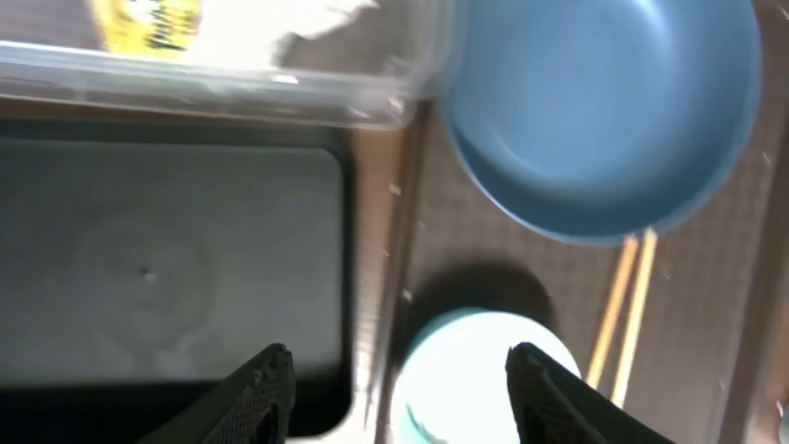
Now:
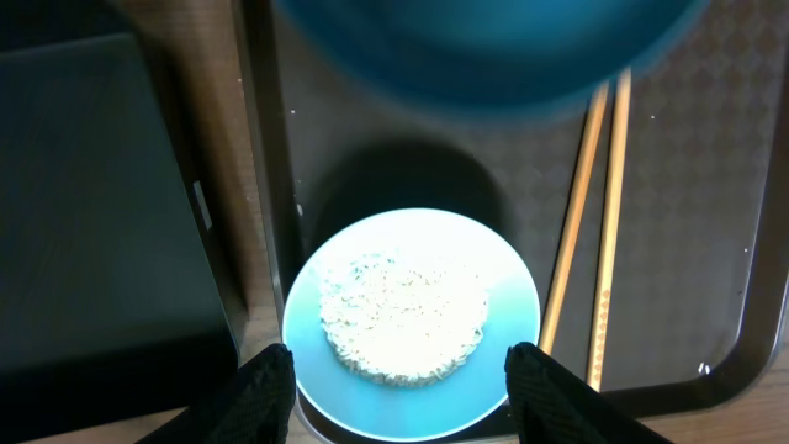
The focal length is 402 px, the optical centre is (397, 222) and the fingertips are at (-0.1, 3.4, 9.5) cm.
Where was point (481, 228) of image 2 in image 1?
[537, 326]
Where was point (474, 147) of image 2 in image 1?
[540, 273]
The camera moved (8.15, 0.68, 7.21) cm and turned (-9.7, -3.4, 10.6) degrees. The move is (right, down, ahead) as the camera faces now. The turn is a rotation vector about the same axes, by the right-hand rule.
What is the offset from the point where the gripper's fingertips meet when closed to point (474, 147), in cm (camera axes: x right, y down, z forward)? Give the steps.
Same point in image 1: (540, 273)
Lens distortion: small
With the camera's turn undone = (540, 273) rotated by (9.7, 3.4, -10.6) degrees = (568, 175)
Parallax in x = 568 - 474 = 94 px
Pixels from centre = 568 - 397 = 171 px
Depth = (focal length × move right - pixels from centre × move ahead) / parallax = (402 × 8.15 - 171 × 7.21) / 94 = (3276.3 - 1232.91) / 94 = 2043.39 / 94 = 21.7 cm
Right of the camera = (x - centre x) × depth / focal length = (474 - 397) × 21.7 / 402 = 4.2 cm
Down from the camera = (y - centre y) × depth / focal length = (147 - 222) × 21.7 / 402 = -4.0 cm
From the fingertips = (right, down, depth) - fingertips = (4.2, -4.0, 21.7) - (-0.1, 3.4, 9.5) = (4.3, -7.4, 12.2) cm
Between the fingers? no
